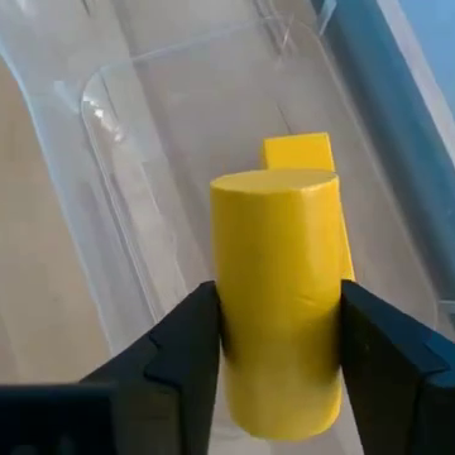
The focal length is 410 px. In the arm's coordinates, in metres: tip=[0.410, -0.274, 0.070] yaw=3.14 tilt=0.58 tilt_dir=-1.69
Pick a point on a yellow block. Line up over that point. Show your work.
Yellow block: pixel (276, 216)
Where the gripper would land: (276, 298)
Error right in the image ≈ -0.005 m
Error up in the image ≈ 0.014 m
Image right, in the arm's axes = (cos(yaw), sin(yaw)) = (cos(3.14), sin(3.14)) = (-1.000, 0.002)
Image up, in the arm's axes = (-sin(yaw), cos(yaw)) = (-0.002, -1.000)
Move = error right · image right + error up · image up = -0.005 · (-1.000, 0.002) + 0.014 · (-0.002, -1.000) = (0.005, -0.014) m
Goal = tip + move = (0.410, -0.274) + (0.005, -0.014) = (0.415, -0.288) m
Distance to move = √(0.005² + (-0.014)²) = 0.015 m
Lined up already (within 0.02 m)? 0.015 < 0.02, so yes
